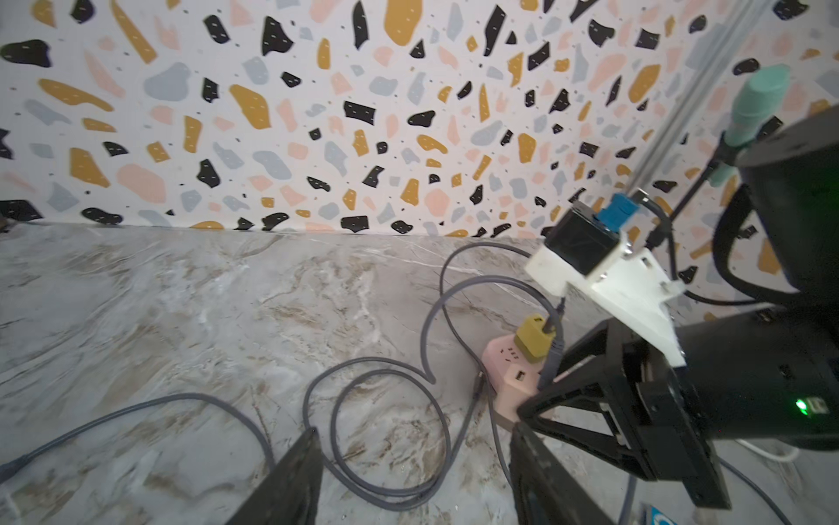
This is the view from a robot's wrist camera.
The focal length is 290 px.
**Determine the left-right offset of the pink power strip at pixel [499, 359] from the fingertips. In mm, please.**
right: 109

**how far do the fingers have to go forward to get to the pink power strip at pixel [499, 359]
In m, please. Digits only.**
0.23

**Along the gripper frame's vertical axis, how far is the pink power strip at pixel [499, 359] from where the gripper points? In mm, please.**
down: 174

